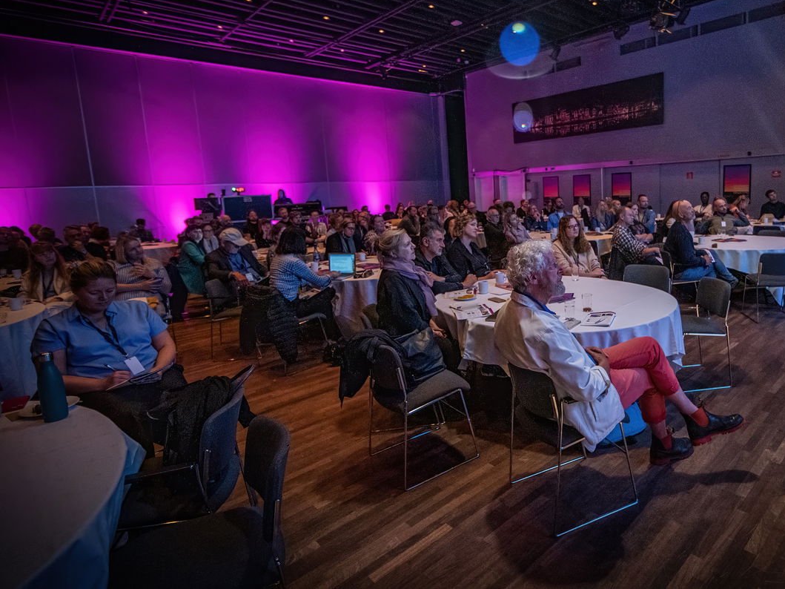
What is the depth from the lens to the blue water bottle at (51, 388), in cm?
210.2
